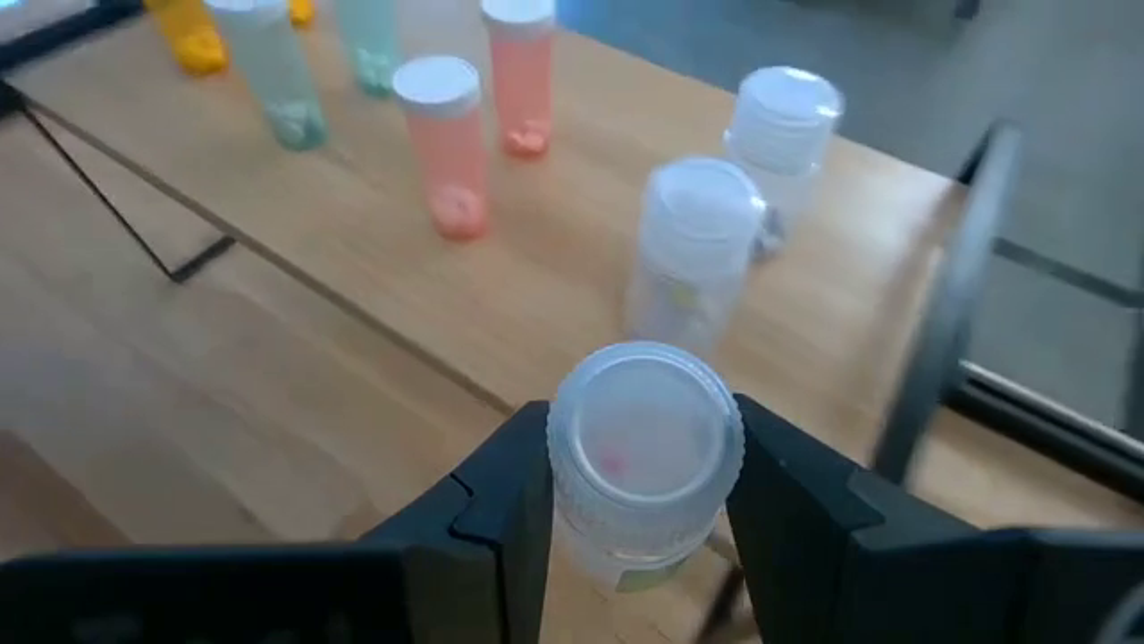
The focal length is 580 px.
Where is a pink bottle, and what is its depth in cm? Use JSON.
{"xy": [435, 79], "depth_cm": 17.9}
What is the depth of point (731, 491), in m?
0.090
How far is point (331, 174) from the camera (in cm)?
24.2
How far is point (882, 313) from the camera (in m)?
0.211
